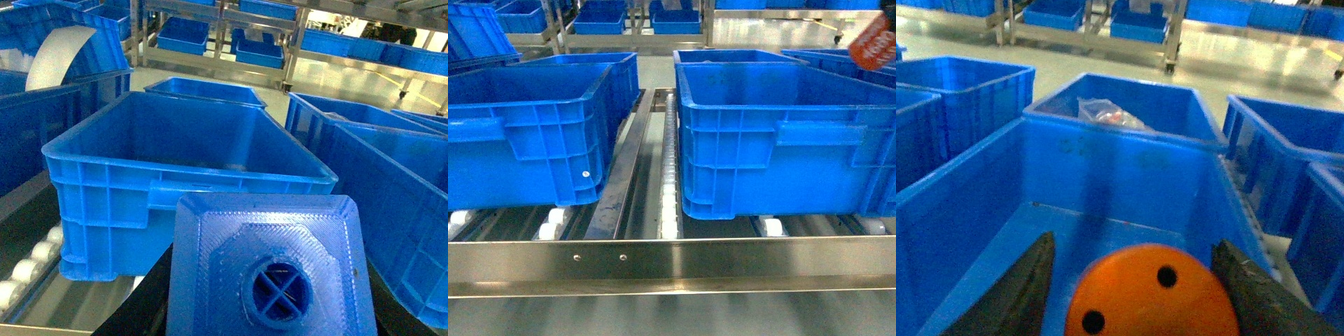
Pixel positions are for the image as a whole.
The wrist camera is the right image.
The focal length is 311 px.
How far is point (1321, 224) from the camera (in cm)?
43.6
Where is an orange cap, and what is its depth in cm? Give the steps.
Position in the image: (1150, 294)
Opposite edges: (1075, 290), (1224, 290)
Apparent size = 1224 − 1075 = 149 px
Actual size ≈ 3.9 cm
Distance from the camera = focal length × actual size ÷ apparent size = 311 × 3.9 ÷ 149 = 8.1 cm
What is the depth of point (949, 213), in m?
0.344
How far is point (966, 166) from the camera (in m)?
0.363
